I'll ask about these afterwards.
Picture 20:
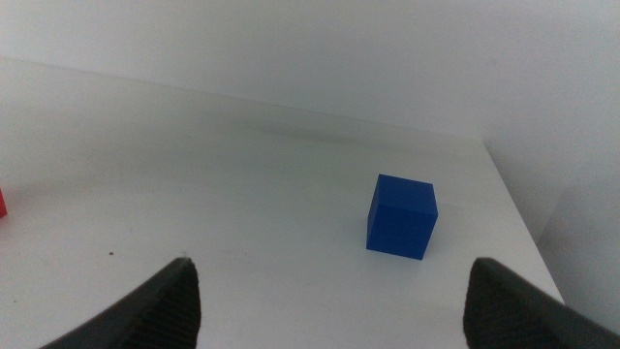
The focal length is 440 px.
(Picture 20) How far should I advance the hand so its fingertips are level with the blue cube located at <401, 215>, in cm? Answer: 22.6 centimeters
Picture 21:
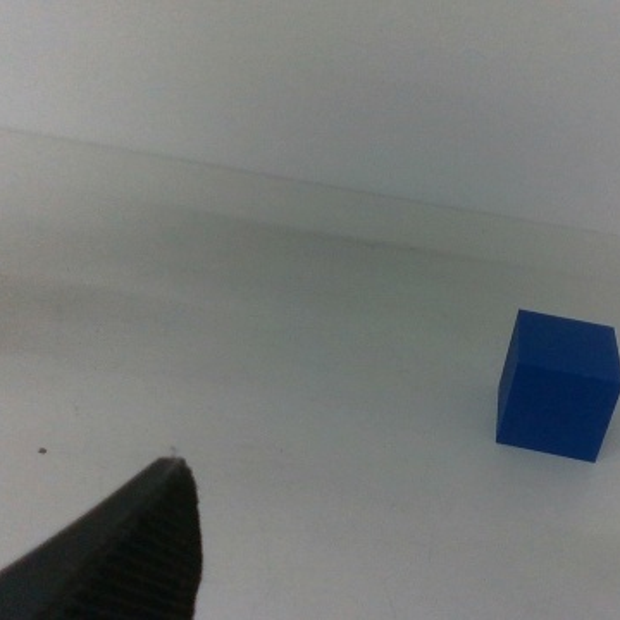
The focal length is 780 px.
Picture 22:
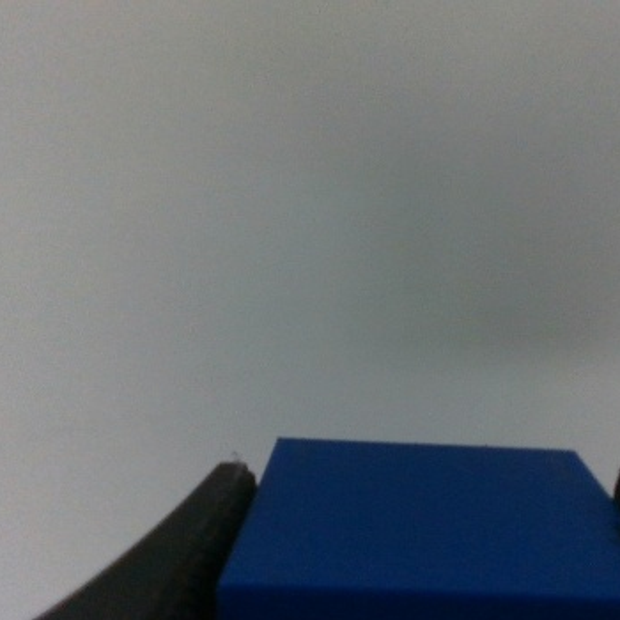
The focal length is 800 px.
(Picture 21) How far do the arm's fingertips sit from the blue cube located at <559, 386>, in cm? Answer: 25.2 centimeters
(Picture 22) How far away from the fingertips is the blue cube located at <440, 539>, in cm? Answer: 1.7 centimeters
